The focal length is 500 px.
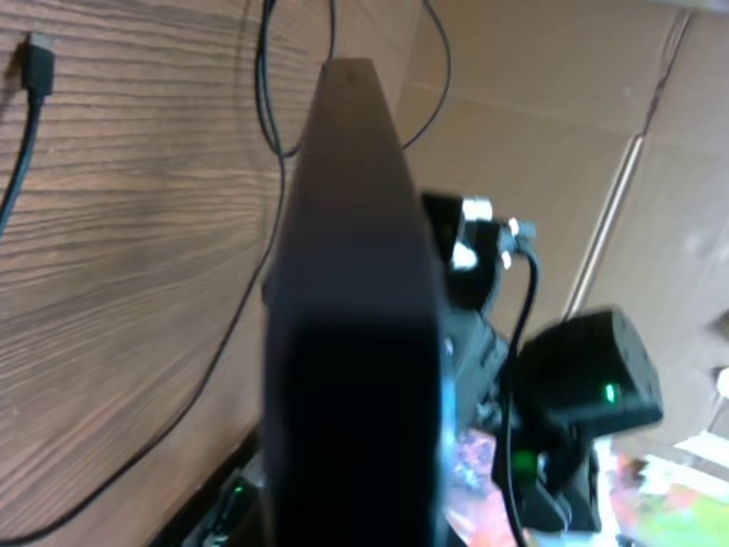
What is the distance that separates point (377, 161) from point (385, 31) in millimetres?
750

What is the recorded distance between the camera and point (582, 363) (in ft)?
0.95

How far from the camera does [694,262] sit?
90.7 cm

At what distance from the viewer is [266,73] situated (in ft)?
1.38

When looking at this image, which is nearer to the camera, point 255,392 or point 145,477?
point 145,477

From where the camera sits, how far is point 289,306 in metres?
0.05

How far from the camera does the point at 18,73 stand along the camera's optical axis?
0.22 m

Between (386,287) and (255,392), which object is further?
(255,392)

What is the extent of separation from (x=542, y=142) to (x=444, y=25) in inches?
11.39

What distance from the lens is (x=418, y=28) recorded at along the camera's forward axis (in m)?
0.94

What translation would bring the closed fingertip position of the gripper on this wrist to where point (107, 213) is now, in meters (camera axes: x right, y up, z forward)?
(-0.153, 0.070, 0.199)

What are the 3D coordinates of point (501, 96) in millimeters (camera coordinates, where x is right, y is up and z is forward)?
(258, 333, 931)

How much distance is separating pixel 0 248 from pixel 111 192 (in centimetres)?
7.5

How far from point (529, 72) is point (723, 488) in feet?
2.96

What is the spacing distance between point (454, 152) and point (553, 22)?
0.28 m

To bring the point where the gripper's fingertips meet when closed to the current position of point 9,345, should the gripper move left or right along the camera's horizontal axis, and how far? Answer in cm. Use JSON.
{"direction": "left", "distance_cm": 18.4}

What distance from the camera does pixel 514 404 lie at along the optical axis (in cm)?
32.1

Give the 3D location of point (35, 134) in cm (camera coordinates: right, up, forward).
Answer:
(-15.0, 6.3, 22.0)

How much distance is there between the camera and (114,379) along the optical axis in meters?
0.35

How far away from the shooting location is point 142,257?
339mm

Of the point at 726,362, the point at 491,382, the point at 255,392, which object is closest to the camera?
the point at 491,382

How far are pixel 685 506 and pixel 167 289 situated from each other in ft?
3.72

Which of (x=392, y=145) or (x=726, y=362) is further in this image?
(x=726, y=362)

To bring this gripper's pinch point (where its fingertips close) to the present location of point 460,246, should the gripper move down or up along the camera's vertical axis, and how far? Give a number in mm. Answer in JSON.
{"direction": "up", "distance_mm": 49}

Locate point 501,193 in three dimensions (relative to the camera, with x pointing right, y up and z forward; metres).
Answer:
(0.267, 0.155, 0.967)

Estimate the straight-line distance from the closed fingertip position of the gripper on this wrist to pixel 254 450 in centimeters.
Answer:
59.7

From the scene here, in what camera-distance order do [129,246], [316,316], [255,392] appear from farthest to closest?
[255,392]
[129,246]
[316,316]
